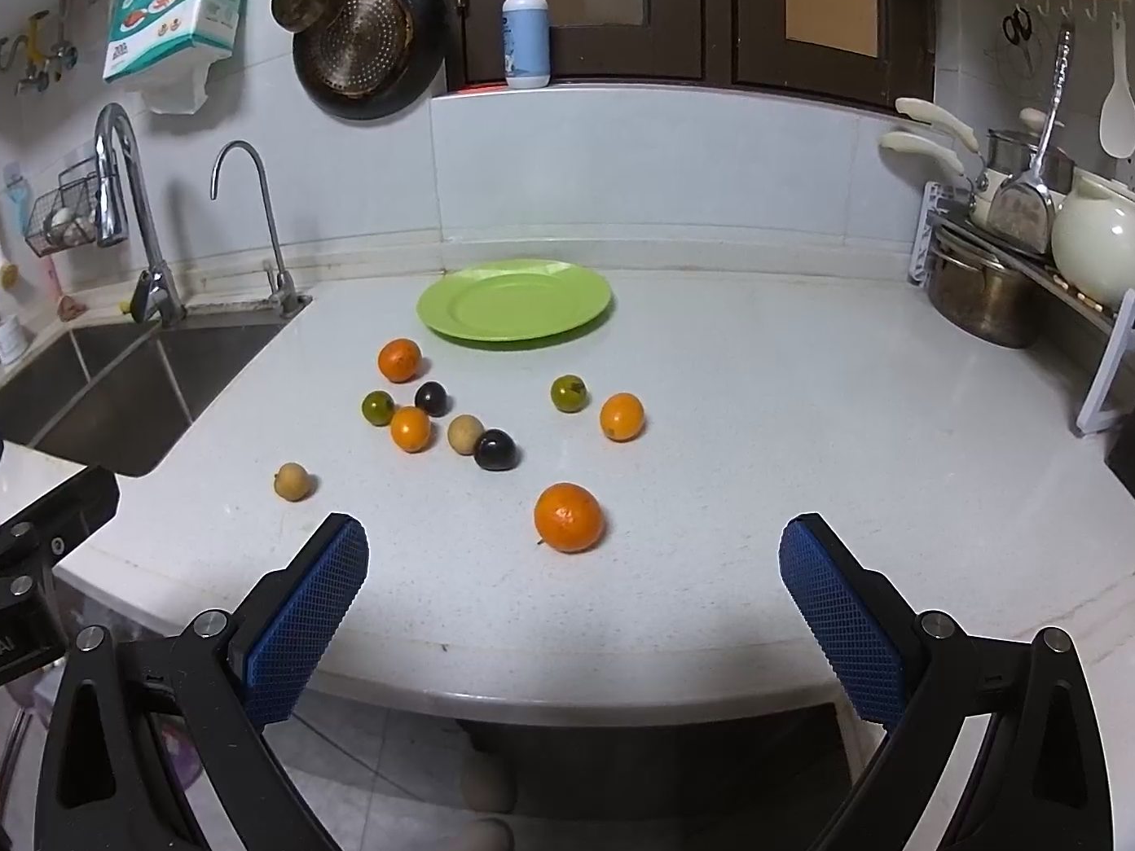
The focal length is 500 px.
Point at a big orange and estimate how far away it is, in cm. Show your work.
Position in the image: (568, 514)
Edges: (552, 485), (584, 549)
Span in pixels = √((584 - 552)² + (549 - 485)²) = 72 px
Physical span ≈ 4.1 cm
Depth = focal length × physical span / span in pixels = 500 × 4.1 / 72 = 28.5 cm
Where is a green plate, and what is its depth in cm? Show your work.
Position in the image: (514, 297)
Edges: (417, 307), (611, 293)
Span in pixels = √((611 - 417)² + (307 - 293)²) = 195 px
Physical span ≈ 21.7 cm
Depth = focal length × physical span / span in pixels = 500 × 21.7 / 195 = 55.6 cm
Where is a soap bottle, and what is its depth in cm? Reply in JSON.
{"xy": [527, 7], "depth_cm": 50.3}
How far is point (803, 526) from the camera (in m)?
0.10
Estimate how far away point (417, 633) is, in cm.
23.1
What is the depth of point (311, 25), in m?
0.45
